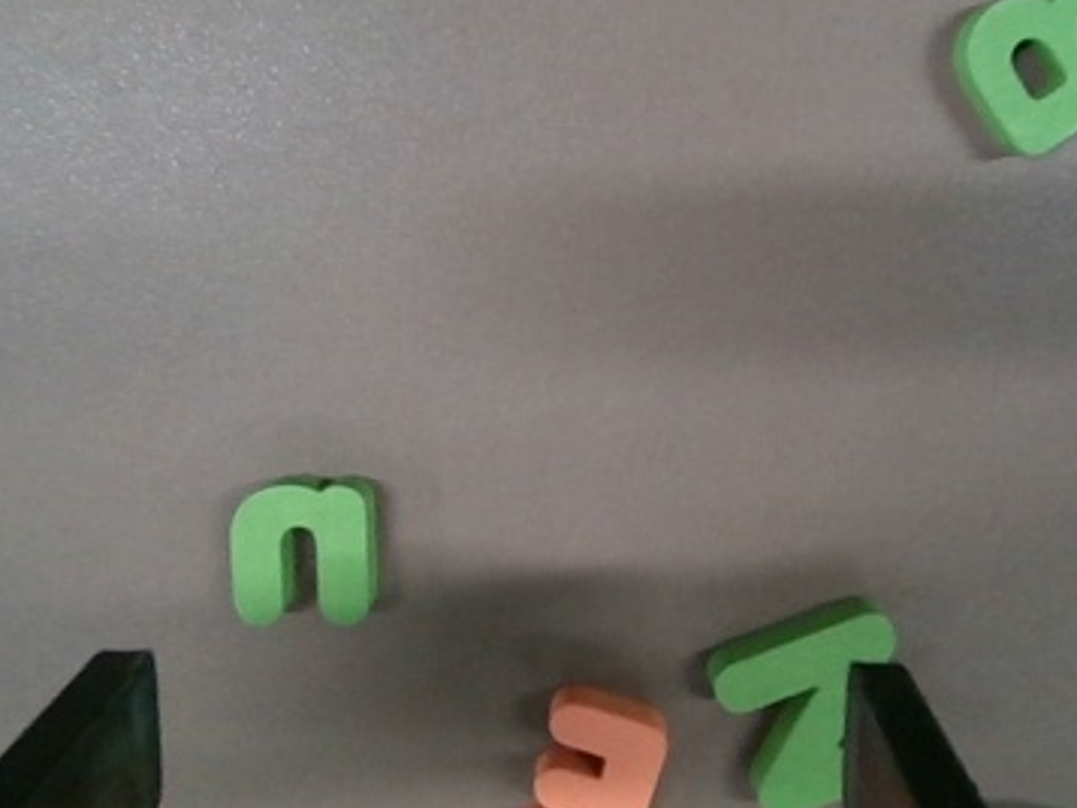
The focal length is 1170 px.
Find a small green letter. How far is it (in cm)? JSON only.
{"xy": [1060, 58], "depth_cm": 18.8}
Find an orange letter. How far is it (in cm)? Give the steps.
Location: (598, 776)
Opposite edges: (538, 773), (651, 805)
Span in pixels = sqrt((651 - 538)**2 + (805 - 773)**2) = 117 px
Real span ~ 2.0 cm
Distance from the camera = focal length * real span / span in pixels = 1170 * 2.0 / 117 = 20.0 cm
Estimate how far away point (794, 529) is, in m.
0.20
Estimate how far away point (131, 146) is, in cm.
20.0
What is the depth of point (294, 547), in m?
0.20
